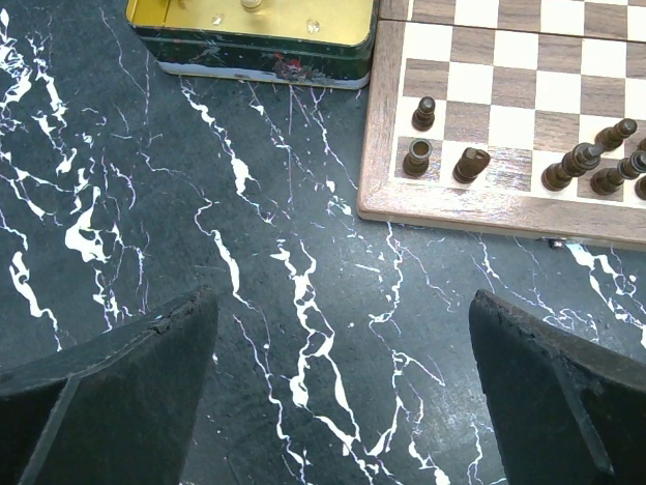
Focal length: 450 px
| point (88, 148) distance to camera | 35.3 cm |
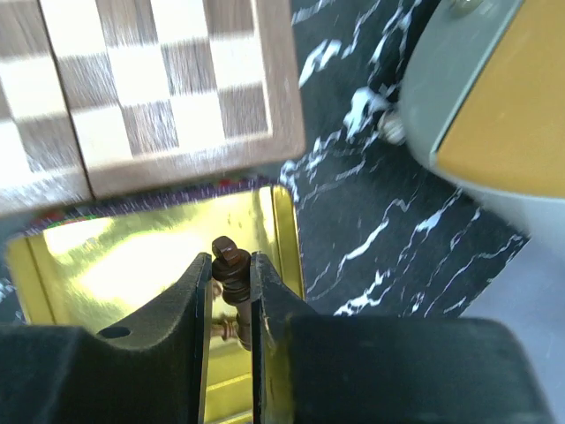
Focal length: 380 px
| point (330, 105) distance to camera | 29.6 cm |
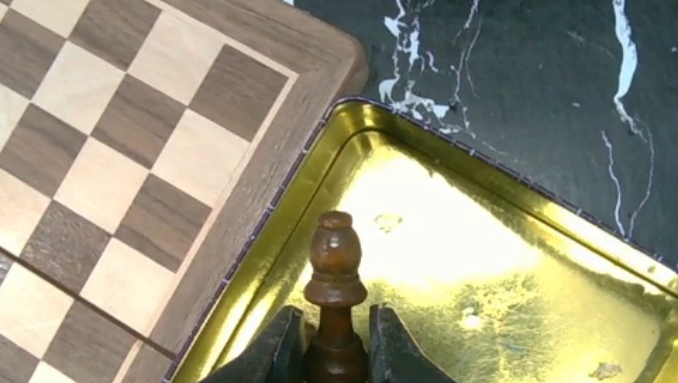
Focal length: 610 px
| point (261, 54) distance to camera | 25.1 cm |
